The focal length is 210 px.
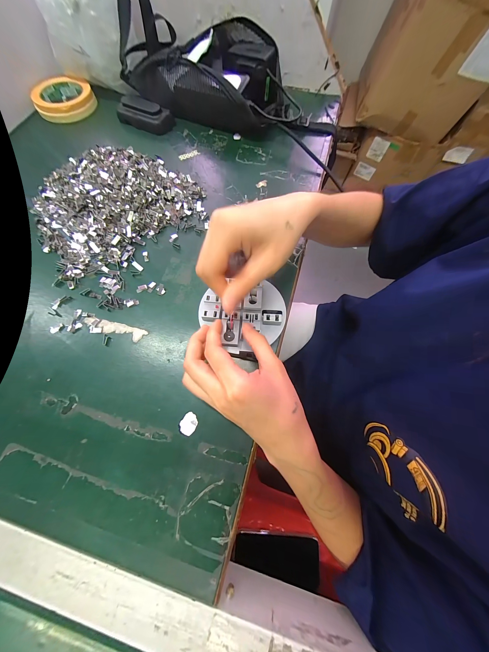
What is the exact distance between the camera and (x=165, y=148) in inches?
14.78

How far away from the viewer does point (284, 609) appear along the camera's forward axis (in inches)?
7.51

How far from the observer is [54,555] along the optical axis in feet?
0.60

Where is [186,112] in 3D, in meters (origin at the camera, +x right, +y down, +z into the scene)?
(-0.108, -0.396, 0.391)

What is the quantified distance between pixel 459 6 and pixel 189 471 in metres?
1.46

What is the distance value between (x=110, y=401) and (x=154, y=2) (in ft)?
2.19

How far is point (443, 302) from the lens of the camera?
18.5cm

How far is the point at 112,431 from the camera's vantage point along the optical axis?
0.22 m

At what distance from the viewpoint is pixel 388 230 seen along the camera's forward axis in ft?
0.86

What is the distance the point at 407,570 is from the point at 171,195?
0.49 meters

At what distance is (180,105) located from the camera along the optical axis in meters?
0.38

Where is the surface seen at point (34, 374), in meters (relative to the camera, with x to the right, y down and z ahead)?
(-0.241, 0.055, 0.241)

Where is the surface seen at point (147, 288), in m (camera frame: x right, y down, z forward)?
(-0.129, -0.050, 0.279)

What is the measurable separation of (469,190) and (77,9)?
626 mm

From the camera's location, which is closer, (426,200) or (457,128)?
(426,200)

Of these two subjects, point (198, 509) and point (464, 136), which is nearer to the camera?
point (198, 509)

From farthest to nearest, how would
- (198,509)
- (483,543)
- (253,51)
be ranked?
(253,51), (198,509), (483,543)

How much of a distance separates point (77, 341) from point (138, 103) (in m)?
0.44

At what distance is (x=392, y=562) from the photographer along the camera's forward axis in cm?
18.4

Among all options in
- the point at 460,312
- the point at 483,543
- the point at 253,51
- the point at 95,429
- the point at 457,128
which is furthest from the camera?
the point at 457,128

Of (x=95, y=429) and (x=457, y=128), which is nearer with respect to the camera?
(x=95, y=429)

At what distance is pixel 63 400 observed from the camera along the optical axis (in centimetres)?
23.1

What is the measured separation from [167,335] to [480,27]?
1.44 m
